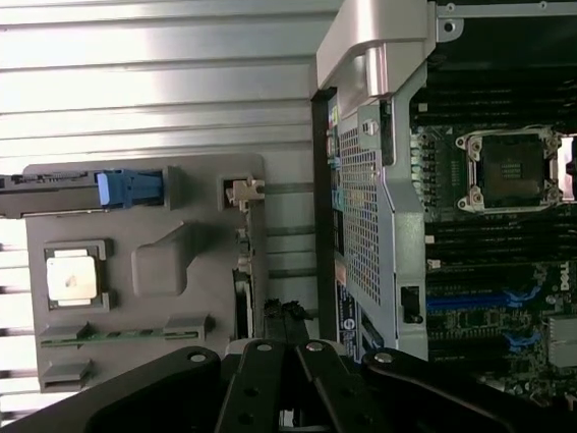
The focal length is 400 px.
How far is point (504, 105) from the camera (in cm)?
35.8
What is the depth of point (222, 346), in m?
0.373
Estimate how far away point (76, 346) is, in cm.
34.3
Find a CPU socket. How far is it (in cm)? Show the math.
Location: (512, 163)
Endpoints: (467, 172), (557, 169)
Size in the image = sqrt((557 - 467)**2 + (172 - 169)**2) = 90 px
Physical size ~ 8.1 cm
Distance = focal length * physical size / size in the image = 400 * 8.1 / 90 = 36.0 cm
